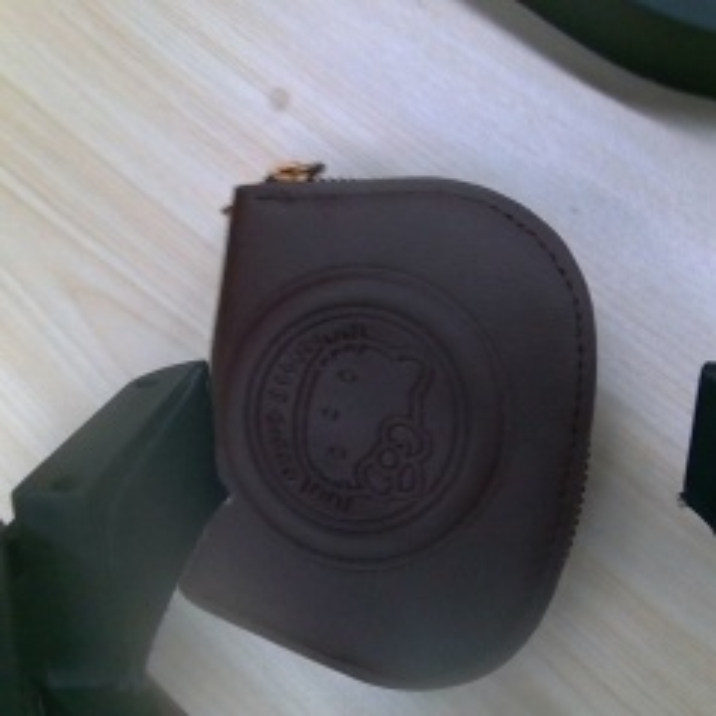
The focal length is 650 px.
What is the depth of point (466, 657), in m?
0.133
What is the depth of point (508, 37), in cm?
15.4
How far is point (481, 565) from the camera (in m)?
0.131
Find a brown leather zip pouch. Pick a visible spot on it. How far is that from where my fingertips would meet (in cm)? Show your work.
Where the fingertips would meet: pixel (444, 395), depth: about 11.2 cm
Brown leather zip pouch: pixel (404, 335), depth: about 13.4 cm
Forward = object depth - fingertip depth = 13.4 - 11.2 = 2.2 cm
Right of the fingertips: about -0.6 cm
Down from the fingertips: about -1.1 cm
Straight-line distance = sqrt(forward^2 + right^2 + down^2) = sqrt(2.2^2 + (-0.6)^2 + (-1.1)^2) = 2.5 cm
